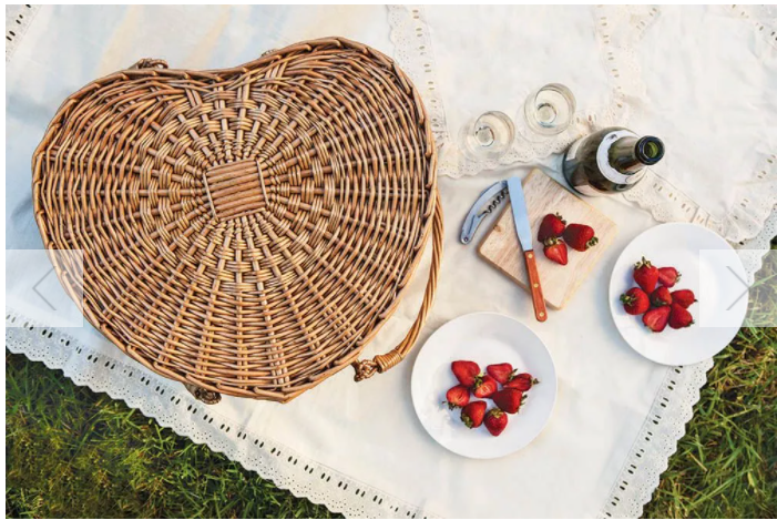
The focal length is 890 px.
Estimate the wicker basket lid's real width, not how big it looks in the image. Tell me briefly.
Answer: roughly 443 mm
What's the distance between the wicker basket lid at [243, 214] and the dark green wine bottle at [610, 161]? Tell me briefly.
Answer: About 458 mm apart.
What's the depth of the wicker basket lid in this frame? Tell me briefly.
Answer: Maybe 975 mm.
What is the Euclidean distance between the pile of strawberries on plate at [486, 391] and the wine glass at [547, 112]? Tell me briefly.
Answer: Approximately 373 mm.
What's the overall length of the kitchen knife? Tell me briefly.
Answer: 191 mm or so.
